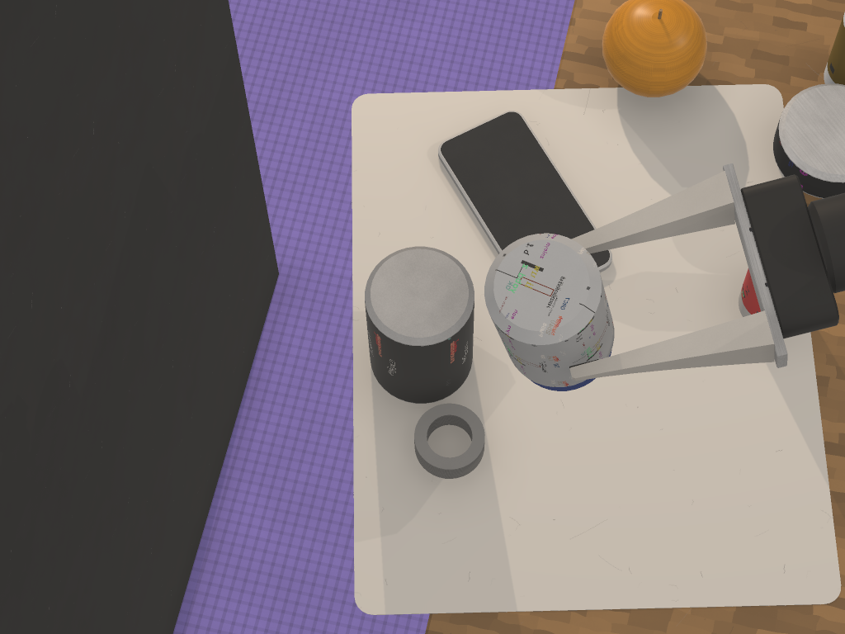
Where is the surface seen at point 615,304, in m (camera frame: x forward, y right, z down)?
(1.354, 0.141, -0.009)

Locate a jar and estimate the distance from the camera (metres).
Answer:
(549,309), 1.001 metres

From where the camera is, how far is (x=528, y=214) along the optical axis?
1.377 meters

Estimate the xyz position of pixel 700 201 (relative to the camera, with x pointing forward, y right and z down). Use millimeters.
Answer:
(1048, 158, -66)

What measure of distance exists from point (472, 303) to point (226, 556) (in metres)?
0.958

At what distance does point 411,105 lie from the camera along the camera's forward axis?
1.428 metres

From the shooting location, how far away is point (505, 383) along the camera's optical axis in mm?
1329

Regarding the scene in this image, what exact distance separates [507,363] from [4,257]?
0.363 metres

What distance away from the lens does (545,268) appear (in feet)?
3.308

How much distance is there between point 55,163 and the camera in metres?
1.335

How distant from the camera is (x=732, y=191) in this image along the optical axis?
104.9 centimetres

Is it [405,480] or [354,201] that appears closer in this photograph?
[405,480]

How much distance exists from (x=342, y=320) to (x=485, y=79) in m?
0.385

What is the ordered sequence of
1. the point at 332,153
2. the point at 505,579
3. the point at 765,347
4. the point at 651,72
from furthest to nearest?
the point at 332,153
the point at 651,72
the point at 505,579
the point at 765,347

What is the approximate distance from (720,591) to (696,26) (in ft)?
1.386

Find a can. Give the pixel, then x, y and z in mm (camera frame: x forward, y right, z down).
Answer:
(420, 324), at (1228, -1, 5)

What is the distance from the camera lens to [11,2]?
118.1cm

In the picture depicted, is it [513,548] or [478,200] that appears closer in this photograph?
[513,548]

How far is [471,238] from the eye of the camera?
1378 millimetres
